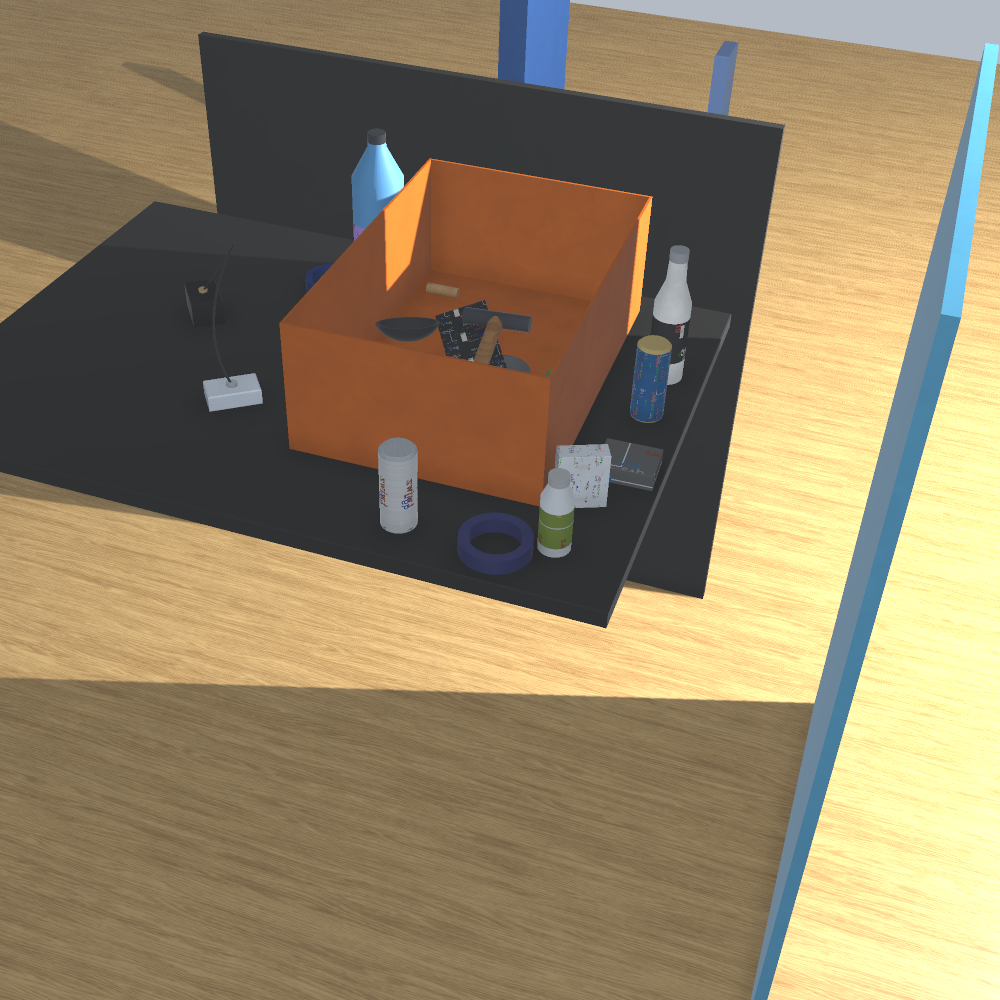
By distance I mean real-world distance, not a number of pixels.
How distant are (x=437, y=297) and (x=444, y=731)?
931mm

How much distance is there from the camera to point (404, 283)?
2340 millimetres

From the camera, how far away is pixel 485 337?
2.116 metres

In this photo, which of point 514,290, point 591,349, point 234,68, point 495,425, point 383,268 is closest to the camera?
point 495,425

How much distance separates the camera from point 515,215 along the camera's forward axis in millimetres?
2342

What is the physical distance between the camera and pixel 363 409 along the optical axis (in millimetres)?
1928

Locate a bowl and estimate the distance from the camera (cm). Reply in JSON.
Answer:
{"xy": [407, 328], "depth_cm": 221.5}

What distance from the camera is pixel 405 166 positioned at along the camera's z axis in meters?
2.711

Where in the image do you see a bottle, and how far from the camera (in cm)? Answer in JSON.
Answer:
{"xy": [556, 515], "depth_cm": 179.5}

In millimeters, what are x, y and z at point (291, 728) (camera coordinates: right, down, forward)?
(-433, 475, 2770)

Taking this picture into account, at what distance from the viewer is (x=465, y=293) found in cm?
240.1

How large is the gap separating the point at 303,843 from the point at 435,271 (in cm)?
111.1

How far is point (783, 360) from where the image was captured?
3.963m

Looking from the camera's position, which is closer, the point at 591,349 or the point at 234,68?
the point at 591,349

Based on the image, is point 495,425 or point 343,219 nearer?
point 495,425

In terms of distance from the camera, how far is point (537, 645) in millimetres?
2986

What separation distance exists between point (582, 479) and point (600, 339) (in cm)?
28.9

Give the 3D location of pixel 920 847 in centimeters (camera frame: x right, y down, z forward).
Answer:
(81.5, 67.4, 258.4)

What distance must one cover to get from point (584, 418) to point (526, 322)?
0.606 ft
